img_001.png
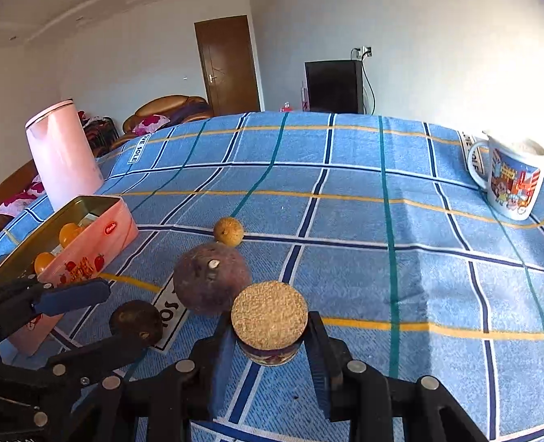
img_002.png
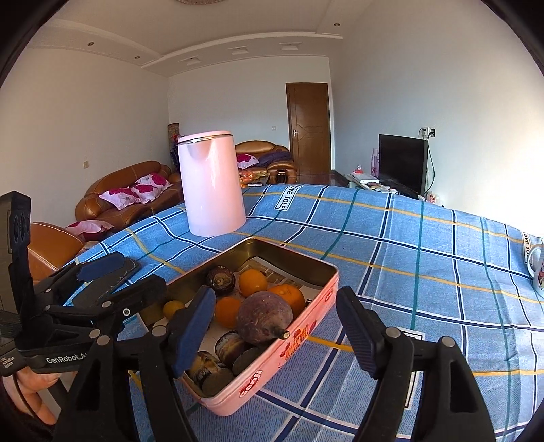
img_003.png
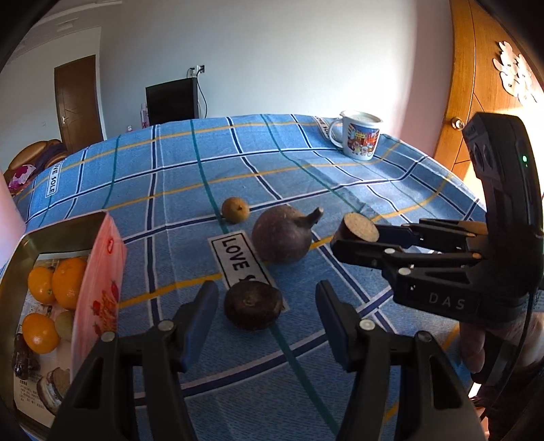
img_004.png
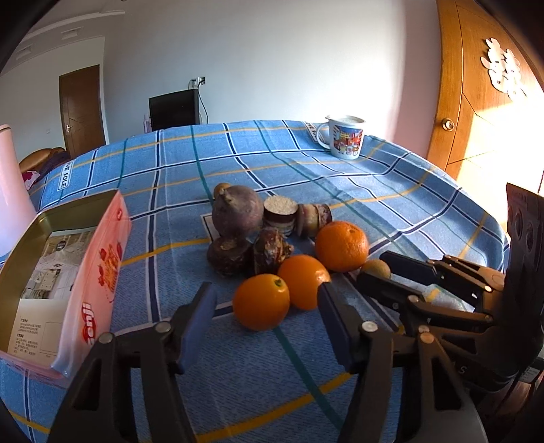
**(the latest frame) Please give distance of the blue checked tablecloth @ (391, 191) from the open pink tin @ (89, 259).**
Around 16.6 inches, point to point.

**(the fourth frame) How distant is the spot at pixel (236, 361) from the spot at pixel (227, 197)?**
The distance is about 4.7 inches.

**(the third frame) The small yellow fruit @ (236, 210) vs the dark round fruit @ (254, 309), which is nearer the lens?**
The dark round fruit.

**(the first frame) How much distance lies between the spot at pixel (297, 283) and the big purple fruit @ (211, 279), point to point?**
Just about 2.6 inches.

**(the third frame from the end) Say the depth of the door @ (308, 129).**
154.3 inches, roughly.

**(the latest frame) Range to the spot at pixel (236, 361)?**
The spot at pixel (236, 361) sits about 4.2 inches away.

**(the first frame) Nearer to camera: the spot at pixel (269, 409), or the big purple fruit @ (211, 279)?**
I'd say the spot at pixel (269, 409).

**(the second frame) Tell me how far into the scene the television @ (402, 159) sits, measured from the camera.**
It's about 57.5 inches away.

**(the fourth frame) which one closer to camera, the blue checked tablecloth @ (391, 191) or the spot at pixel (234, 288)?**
The spot at pixel (234, 288) is in front.

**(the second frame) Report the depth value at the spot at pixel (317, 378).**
Around 6.1 inches.

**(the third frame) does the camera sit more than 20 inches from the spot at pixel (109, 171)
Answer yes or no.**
No

